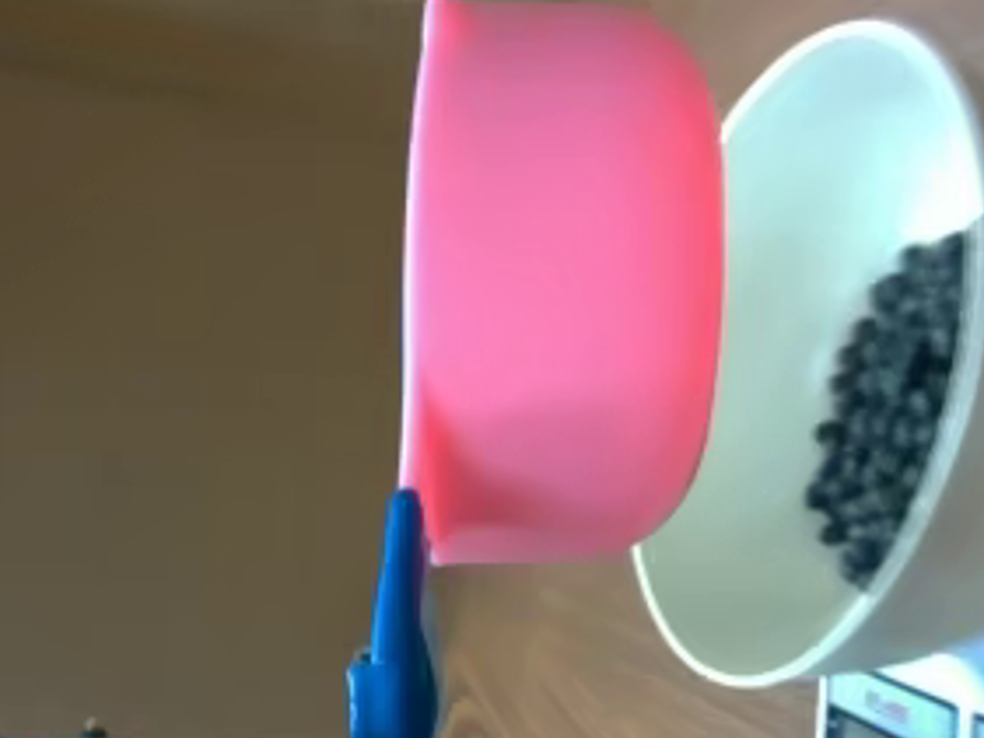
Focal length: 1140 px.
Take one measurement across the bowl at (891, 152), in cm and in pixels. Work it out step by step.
Actual size ≈ 12.8 cm
Edge pixels: (850, 670), (976, 75)
Size in the image = sqrt((976 - 850)^2 + (670 - 75)^2) = 608 px
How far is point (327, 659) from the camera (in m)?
1.091
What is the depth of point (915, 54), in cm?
24.2
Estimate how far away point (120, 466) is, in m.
1.035
